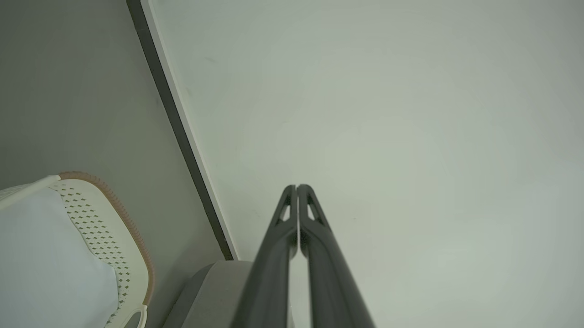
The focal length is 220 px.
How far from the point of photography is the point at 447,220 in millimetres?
827

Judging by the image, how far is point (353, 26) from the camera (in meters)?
0.568

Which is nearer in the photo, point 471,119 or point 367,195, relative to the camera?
point 471,119

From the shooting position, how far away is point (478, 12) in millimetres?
523

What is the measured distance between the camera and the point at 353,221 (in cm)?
87.0

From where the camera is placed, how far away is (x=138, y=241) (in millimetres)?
411

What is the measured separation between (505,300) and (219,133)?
1.505m

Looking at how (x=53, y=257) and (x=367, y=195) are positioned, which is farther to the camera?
(x=367, y=195)

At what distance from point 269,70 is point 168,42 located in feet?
0.989

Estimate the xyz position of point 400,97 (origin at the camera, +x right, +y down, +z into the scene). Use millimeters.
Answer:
(315, -223, 641)

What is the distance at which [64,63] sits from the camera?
1.385 ft

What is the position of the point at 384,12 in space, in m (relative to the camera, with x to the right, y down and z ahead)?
(0.233, -0.408, 0.547)

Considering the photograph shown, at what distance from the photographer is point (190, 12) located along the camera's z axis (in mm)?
584

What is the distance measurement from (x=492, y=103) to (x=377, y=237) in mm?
588

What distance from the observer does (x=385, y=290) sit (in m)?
1.049

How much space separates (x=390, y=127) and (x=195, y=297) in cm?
78.2

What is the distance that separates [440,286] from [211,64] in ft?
4.267

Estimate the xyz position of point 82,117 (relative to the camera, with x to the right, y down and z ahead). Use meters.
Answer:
(-0.449, -0.120, 0.458)

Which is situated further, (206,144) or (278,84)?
(206,144)

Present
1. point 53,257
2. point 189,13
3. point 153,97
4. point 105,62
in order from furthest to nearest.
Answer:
point 153,97
point 189,13
point 105,62
point 53,257

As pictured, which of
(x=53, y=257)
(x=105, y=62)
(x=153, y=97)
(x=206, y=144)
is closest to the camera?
(x=53, y=257)

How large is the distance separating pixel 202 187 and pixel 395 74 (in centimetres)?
75.3

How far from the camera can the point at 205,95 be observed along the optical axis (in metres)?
0.689
